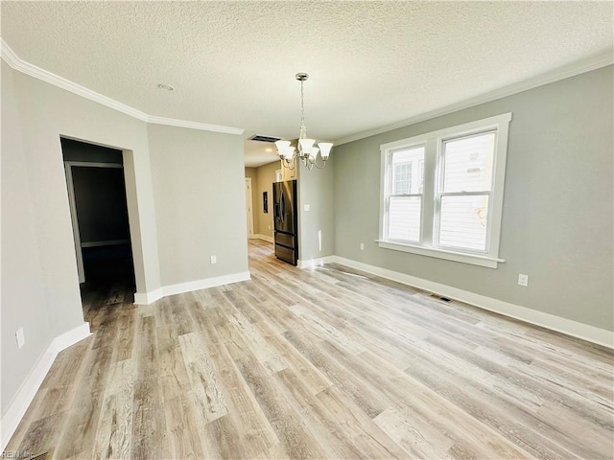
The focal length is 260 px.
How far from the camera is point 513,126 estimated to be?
2.75m

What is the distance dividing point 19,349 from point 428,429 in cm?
267

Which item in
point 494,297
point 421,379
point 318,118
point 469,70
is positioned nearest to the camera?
point 421,379

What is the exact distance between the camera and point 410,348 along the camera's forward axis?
2.33 meters

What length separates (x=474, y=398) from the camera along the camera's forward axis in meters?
1.75

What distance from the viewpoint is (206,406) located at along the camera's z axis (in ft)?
5.59

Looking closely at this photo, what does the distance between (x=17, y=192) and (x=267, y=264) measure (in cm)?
397

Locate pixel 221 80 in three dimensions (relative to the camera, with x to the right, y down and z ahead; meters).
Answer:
(-0.80, -1.40, 2.41)

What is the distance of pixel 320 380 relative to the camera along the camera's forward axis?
1935 mm

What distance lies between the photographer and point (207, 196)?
3.92 meters

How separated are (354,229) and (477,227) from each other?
214 centimetres

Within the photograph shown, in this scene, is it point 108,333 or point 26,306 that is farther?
point 108,333

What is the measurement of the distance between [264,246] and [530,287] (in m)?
5.99

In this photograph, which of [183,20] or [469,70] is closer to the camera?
[183,20]

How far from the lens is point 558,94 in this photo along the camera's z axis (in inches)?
96.2

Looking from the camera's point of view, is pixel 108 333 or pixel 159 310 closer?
pixel 108 333

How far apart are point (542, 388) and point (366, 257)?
3032 mm

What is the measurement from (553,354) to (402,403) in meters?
1.56

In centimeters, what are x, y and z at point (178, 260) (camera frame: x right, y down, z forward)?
(-188, 44, 378)

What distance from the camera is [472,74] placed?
239 centimetres

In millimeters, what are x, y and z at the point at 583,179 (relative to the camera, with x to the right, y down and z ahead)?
(2526, -460, 2350)

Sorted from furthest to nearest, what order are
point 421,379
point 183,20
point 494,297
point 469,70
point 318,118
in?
point 318,118
point 494,297
point 469,70
point 421,379
point 183,20

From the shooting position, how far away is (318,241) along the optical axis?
5297 mm
